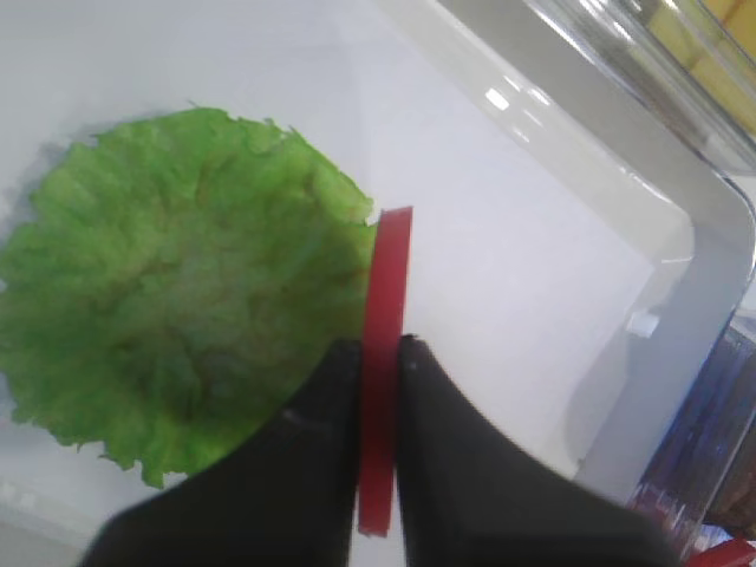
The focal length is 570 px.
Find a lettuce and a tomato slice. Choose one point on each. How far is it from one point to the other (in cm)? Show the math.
Lettuce: pixel (177, 319), depth ≈ 18.0 cm
Tomato slice: pixel (385, 354), depth ≈ 11.5 cm
Difference across the image ≈ 6.4 cm
Depth difference = 18.0 − 11.5 = 6.5 cm
Total distance = √(difference across the image² + depth difference²) = √(6.4² + 6.5²) = 9.1 cm
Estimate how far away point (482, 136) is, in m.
0.229
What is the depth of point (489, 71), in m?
0.227
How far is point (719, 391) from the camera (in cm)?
23.2
